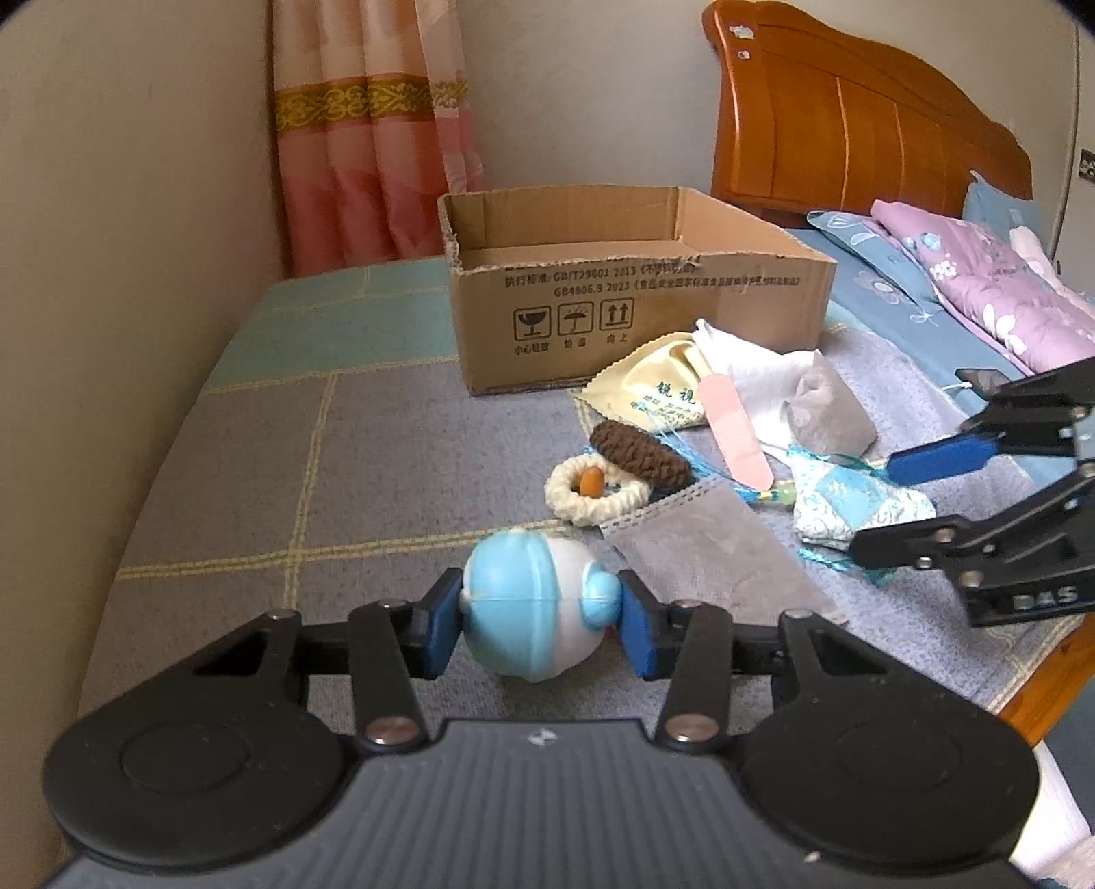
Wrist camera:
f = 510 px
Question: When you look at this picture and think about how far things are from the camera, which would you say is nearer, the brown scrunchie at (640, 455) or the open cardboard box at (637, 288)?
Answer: the brown scrunchie

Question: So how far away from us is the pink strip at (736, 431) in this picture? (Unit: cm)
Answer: 24.5 cm

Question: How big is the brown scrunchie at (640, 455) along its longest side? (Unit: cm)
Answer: 4.7 cm

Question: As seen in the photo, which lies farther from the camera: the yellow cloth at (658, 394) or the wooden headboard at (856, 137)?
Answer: the wooden headboard

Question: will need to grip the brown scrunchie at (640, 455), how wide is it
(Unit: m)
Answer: 0.018 m

